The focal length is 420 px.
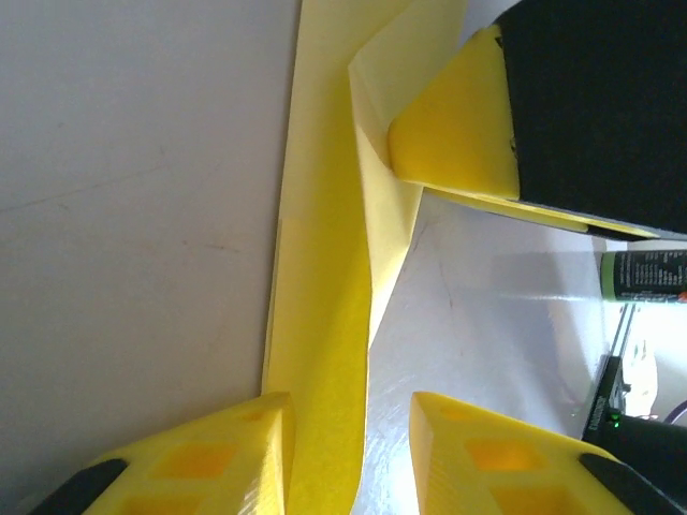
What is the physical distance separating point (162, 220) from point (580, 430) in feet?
1.201

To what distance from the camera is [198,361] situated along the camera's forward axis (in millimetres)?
89

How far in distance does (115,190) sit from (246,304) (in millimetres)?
37

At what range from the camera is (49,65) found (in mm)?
70

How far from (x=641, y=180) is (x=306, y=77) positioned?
0.082m

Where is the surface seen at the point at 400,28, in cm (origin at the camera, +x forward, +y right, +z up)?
(14.4, 2.0, 7.9)

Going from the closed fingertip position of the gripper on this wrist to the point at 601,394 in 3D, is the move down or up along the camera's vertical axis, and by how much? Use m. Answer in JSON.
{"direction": "down", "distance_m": 0.092}

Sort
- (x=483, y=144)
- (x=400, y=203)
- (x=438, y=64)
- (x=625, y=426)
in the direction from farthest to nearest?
1. (x=625, y=426)
2. (x=438, y=64)
3. (x=400, y=203)
4. (x=483, y=144)

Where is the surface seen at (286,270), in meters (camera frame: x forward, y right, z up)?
(0.106, -0.015, -0.004)

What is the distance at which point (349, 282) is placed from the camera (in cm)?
11.7

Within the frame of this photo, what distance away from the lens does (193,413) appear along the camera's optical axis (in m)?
0.088

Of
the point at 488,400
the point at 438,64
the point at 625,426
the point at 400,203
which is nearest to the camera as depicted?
the point at 400,203

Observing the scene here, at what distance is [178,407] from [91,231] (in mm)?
38

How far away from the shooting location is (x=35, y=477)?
6.7 cm

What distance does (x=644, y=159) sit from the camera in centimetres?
7.6

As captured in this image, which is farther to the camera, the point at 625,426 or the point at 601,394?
the point at 601,394

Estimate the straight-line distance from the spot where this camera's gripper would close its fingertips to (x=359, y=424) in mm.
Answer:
20

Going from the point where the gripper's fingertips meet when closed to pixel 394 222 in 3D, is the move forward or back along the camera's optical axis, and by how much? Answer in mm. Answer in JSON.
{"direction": "forward", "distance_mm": 30}

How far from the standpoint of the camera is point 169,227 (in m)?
0.085

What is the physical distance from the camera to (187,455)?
2.69 inches

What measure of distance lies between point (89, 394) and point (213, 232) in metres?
0.038

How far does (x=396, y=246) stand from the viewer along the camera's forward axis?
0.126 meters

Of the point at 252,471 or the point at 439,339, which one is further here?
the point at 439,339

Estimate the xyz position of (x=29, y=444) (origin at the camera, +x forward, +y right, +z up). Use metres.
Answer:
(0.067, -0.050, -0.030)

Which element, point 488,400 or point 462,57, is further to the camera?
point 488,400

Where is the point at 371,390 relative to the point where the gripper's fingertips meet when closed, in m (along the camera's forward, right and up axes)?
(0.039, 0.007, -0.007)

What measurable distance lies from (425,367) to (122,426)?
10.7 centimetres
